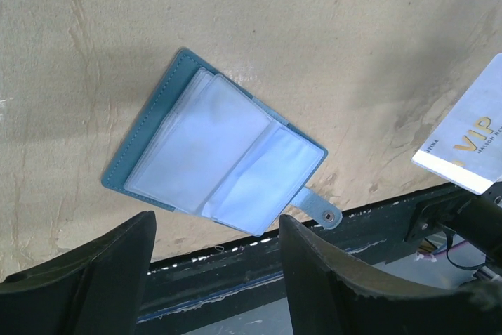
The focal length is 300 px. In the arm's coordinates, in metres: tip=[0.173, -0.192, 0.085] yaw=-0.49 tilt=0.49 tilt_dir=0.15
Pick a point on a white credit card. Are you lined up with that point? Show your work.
White credit card: pixel (472, 149)
Where the gripper would land: (179, 155)
Gap right in the picture ≈ 0.186 m
Gap up in the picture ≈ 0.005 m
Picture right, in the arm's axes = (cos(yaw), sin(yaw)) = (cos(-0.49), sin(-0.49)) = (0.882, -0.471)
Picture up, in the arm's axes = (-sin(yaw), cos(yaw)) = (0.471, 0.882)
Move = gap right × picture right + gap up × picture up = 0.186 × (0.882, -0.471) + 0.005 × (0.471, 0.882) = (0.166, -0.083) m
Goal = tip + move = (0.173, -0.192) + (0.166, -0.083) = (0.339, -0.275) m
Length of the move = √(0.166² + (-0.083)²) = 0.186 m
Lined up (within 0.02 m)? 0.186 ≥ 0.02, so no
